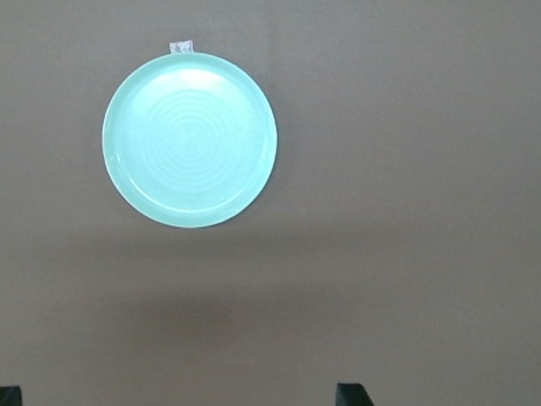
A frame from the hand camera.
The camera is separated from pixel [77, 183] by fifty-six centimetres.
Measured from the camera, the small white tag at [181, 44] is fifty-five centimetres away.
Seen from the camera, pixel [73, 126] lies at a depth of fifty-five centimetres.
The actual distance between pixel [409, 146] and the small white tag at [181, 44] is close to twenty-seven centimetres.
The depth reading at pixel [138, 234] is fifty-eight centimetres.
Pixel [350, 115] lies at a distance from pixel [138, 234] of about twenty-six centimetres.
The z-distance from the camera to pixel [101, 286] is fifty-eight centimetres.
